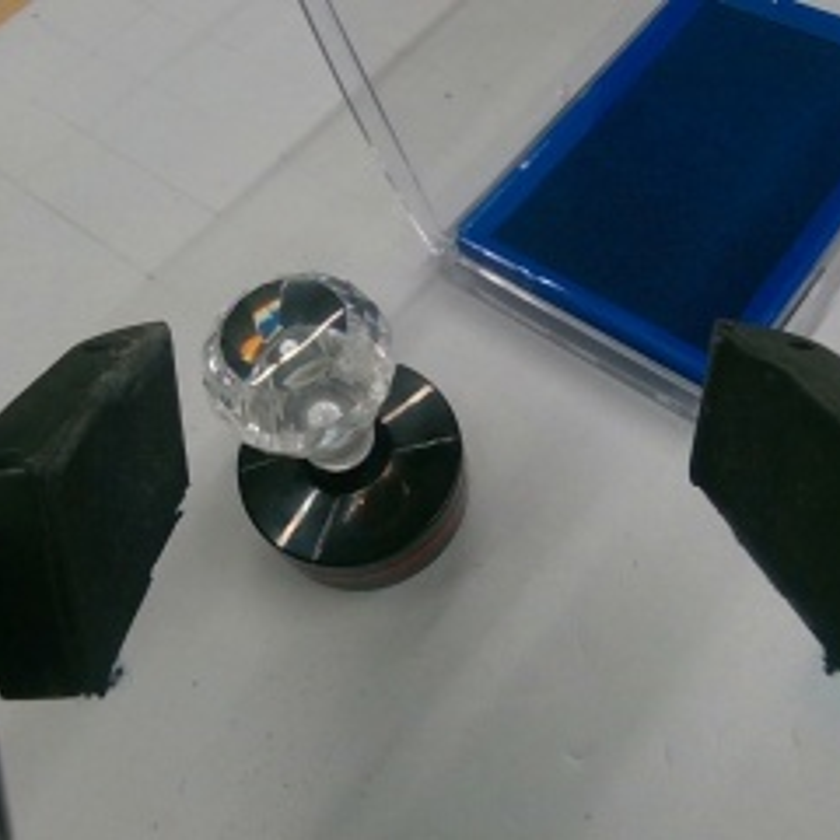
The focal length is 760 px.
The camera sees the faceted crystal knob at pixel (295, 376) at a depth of 13 centimeters.
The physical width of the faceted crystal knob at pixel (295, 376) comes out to 3 centimeters.
